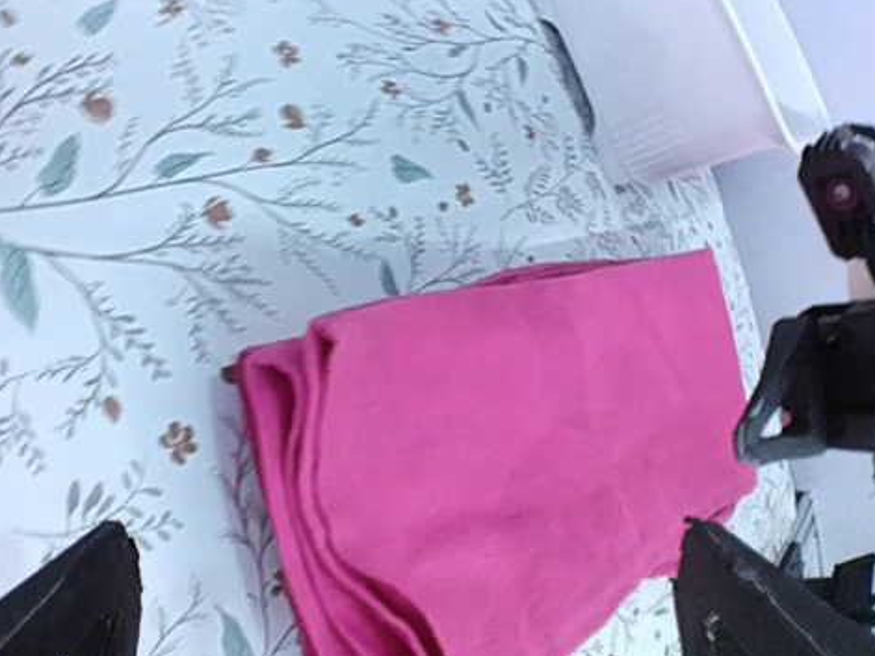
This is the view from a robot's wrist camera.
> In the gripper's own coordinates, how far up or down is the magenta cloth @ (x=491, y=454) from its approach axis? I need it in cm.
down: 14.1
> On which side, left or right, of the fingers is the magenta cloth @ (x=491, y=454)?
right
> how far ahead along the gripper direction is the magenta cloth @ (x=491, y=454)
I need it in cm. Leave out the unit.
16.9
